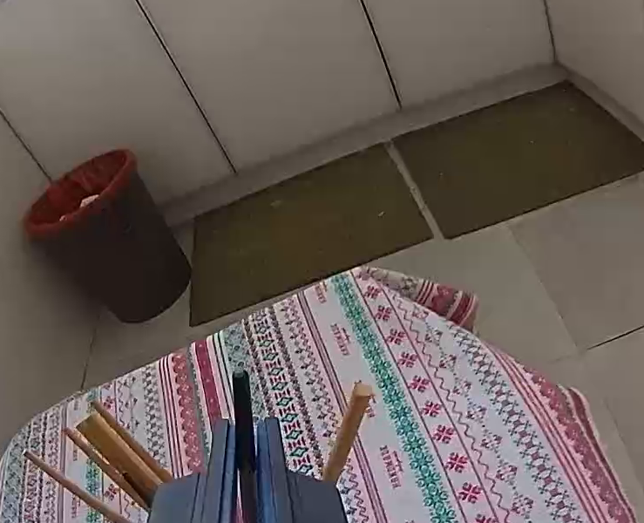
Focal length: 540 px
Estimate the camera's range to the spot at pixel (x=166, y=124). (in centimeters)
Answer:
112.8 cm
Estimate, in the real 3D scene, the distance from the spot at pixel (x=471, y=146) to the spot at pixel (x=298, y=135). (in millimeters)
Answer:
389 mm
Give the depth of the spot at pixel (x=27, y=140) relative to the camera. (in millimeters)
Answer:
1082 mm
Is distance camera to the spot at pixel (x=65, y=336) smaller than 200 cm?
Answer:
yes
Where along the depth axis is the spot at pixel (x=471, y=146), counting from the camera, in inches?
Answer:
45.0 in
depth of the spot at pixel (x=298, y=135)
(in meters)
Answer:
1.203 m
